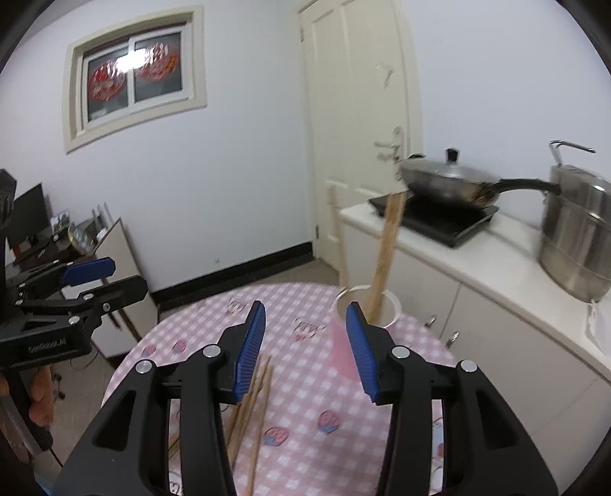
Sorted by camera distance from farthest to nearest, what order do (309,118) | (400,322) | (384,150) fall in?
(309,118) > (384,150) > (400,322)

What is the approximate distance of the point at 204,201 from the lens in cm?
147.4

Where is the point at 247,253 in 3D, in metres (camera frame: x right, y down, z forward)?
(-0.437, 0.037, 1.783)

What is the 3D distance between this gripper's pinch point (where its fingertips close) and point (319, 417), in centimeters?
20.4

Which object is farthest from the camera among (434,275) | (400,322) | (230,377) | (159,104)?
(159,104)

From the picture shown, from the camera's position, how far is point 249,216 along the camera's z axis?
167.6cm

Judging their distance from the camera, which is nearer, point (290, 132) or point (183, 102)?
point (183, 102)

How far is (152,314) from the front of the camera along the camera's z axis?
4.338 ft

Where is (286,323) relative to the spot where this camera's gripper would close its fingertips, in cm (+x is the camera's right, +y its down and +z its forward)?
(-3.3, 9.3, 26.8)

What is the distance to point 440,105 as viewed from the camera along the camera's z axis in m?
0.674

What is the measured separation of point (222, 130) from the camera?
1.345 metres

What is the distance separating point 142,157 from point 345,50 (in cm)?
136.8

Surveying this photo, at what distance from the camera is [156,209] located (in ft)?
4.353

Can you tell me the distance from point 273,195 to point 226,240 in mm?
483

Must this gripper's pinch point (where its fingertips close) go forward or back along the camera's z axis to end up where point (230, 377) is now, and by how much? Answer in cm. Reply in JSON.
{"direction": "back", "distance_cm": 6.6}

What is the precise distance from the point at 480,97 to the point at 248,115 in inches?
53.75

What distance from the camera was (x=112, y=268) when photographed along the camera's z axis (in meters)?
0.168

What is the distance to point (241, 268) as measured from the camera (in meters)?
1.785

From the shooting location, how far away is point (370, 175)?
3.872ft

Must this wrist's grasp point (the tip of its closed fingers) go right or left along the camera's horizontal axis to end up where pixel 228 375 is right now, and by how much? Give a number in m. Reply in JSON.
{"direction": "left", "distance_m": 0.026}

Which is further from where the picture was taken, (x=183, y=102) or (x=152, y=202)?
(x=152, y=202)

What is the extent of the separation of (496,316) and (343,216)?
0.476m

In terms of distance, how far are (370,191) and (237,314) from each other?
3.377 feet

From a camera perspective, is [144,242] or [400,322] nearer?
[400,322]

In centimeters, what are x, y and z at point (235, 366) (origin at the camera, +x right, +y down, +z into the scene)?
(-2.3, 3.9, 6.9)

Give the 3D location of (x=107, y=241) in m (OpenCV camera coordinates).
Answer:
(-0.991, -0.036, 0.885)

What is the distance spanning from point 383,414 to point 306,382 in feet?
0.375
